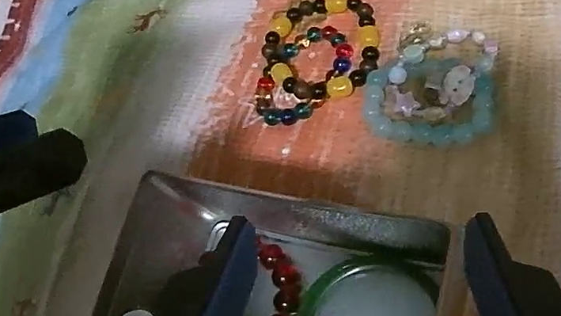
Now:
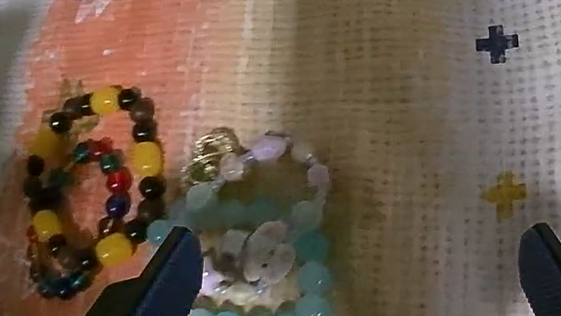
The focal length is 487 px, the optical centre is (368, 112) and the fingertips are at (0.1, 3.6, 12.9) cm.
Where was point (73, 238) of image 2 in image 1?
[302, 84]
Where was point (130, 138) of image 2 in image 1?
[354, 26]
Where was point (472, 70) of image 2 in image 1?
out of view
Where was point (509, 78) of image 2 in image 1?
out of view
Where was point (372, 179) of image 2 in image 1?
[521, 53]
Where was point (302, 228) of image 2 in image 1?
[479, 73]
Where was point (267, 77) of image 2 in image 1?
out of view
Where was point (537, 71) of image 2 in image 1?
out of view
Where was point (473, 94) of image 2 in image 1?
out of view
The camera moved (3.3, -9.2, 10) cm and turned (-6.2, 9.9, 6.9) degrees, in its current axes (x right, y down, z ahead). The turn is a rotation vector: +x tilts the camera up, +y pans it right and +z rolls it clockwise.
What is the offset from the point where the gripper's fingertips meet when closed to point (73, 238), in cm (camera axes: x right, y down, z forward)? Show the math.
Same point in image 1: (302, 84)
Lens distortion: too large to triangulate
Depth ~ 17.3 cm
Right of the camera ~ -12.4 cm
Down from the camera ~ 5.3 cm
Offset = (right, down, depth) - fingertips = (-12.4, 5.3, 17.3) - (0.1, 3.6, 12.9) = (-12.5, 1.7, 4.4) cm
Would closing now pinch that exact spot? no
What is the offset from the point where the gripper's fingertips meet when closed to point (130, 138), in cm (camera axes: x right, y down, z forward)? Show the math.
Same point in image 1: (354, 26)
Lens distortion: significant, but it mostly cancels in the depth
Without the rotation = (354, 26) rotated by (6.2, -9.9, -6.9) degrees = (253, -25)
Parallax in y = -25 - 138 = -163 px
Pixels from centre = -25 - 112 = -137 px
Depth = (focal length * move down - pixels from centre * move ahead) / parallax = (487 * (-9.2) - (-137) * 10) / (-163) = (-4480.4 - (-1370)) / (-163) = -3110.4 / (-163) = 19.1 cm
Right of the camera ~ -10.2 cm
Down from the camera ~ 1.1 cm
Offset = (right, down, depth) - fingertips = (-10.2, 1.1, 19.1) - (0.1, 3.6, 12.9) = (-10.3, -2.5, 6.2) cm
Would closing now pinch that exact spot? no
